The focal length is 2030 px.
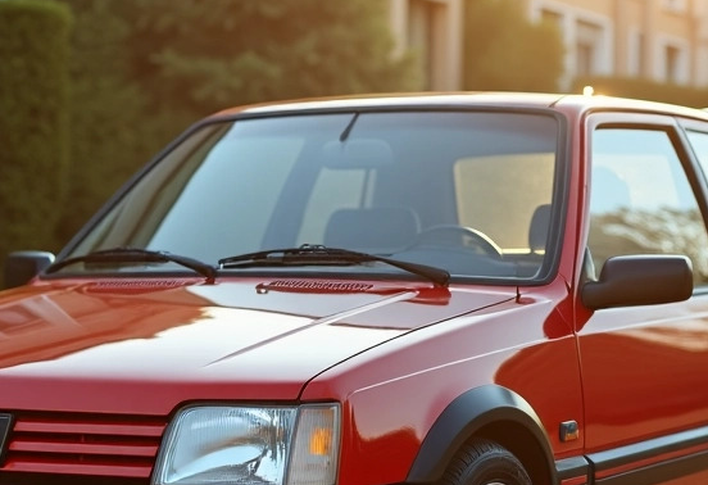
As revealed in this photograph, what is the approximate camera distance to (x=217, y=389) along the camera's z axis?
4.88 meters

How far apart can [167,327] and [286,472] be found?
2.57 feet

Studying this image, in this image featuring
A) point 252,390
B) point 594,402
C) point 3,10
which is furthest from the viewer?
point 3,10

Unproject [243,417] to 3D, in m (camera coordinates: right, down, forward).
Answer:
(-0.27, 0.42, 4.86)

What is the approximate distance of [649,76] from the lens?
53.6 metres

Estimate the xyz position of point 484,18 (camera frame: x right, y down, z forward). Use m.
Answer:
(2.52, -4.34, 39.61)

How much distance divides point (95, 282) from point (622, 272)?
167cm

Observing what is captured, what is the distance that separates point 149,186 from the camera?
6967 mm

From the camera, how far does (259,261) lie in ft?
20.5

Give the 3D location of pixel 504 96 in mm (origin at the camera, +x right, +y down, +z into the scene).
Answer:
(497, -481, 6749)

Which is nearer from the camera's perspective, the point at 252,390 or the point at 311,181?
the point at 252,390

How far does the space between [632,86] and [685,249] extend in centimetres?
3351

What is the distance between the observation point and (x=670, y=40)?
180ft

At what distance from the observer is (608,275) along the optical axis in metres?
5.92

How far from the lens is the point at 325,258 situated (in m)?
6.13

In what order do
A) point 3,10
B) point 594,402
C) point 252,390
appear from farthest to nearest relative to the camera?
1. point 3,10
2. point 594,402
3. point 252,390

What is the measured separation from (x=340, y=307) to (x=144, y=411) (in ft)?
2.93

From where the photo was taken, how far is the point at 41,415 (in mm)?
4985

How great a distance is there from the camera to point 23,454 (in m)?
4.96

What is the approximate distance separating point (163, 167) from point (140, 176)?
10cm

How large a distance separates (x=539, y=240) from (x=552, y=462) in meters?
0.85

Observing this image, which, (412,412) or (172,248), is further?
(172,248)

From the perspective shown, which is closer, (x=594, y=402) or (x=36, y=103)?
(x=594, y=402)
